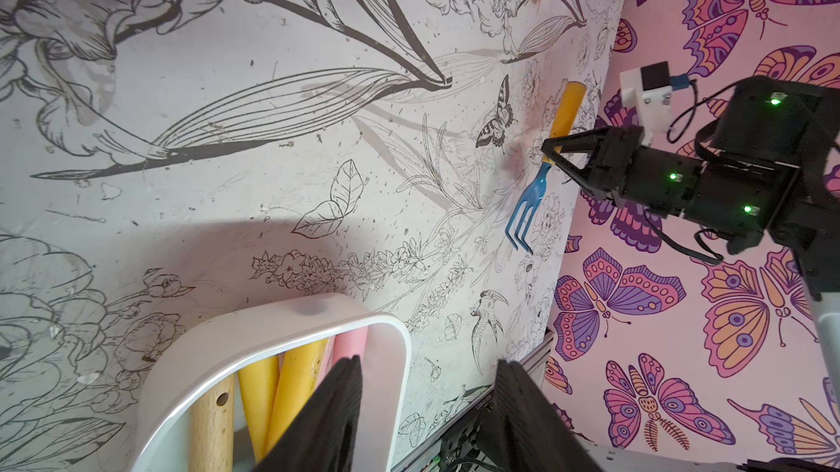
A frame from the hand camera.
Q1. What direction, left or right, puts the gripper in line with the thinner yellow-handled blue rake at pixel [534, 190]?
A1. Right.

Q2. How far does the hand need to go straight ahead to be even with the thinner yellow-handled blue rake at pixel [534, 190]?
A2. 347 mm.

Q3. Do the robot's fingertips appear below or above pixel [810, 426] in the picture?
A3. Above.

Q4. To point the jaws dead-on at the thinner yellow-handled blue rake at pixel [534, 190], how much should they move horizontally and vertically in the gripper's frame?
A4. 149 mm to the right, 104 mm down.

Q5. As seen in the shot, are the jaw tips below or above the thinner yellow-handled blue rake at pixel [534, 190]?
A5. Below.

